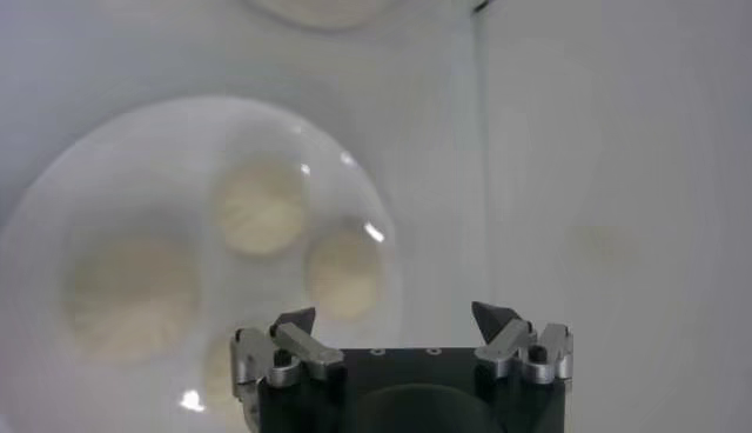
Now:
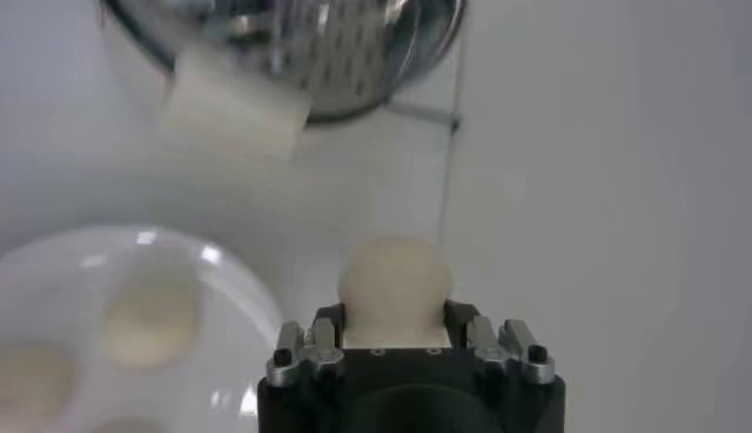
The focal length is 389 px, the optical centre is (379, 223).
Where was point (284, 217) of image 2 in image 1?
[354, 99]
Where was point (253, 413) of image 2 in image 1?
[369, 299]
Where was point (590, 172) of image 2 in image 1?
[586, 61]
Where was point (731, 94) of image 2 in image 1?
out of view
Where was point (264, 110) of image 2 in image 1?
out of view
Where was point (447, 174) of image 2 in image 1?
[481, 59]
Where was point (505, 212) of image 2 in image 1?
[530, 98]
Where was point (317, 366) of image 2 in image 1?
on the gripper
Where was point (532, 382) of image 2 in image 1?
on the gripper
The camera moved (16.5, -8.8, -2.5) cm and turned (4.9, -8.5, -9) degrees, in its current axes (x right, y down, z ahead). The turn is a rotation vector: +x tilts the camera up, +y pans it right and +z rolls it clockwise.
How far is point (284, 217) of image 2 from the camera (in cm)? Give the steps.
Same point in image 1: (354, 99)
Lens distortion: small
Corrected for the turn = (354, 99) rotated by (-4.9, 8.5, 9) degrees = (428, 136)
Parallax in x = 428 - 284 = 144 px
Pixels from centre = 428 - 379 = 49 px
Depth = (focal length × move right - pixels from centre × move ahead) / parallax = (389 × 16.5 - 49 × (-2.5)) / 144 = (6418.5 - (-122.5)) / 144 = 6541 / 144 = 45.4 cm
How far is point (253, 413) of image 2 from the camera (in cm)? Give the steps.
Same point in image 1: (369, 299)
Lens distortion: small
Corrected for the turn = (369, 299) rotated by (-4.9, 8.5, 9) degrees = (412, 337)
Parallax in x = 412 - 253 = 159 px
Pixels from centre = 412 - 379 = 33 px
Depth = (focal length × move right - pixels from centre × move ahead) / parallax = (389 × 16.5 - 33 × (-2.5)) / 159 = (6418.5 - (-82.5)) / 159 = 6501 / 159 = 40.9 cm
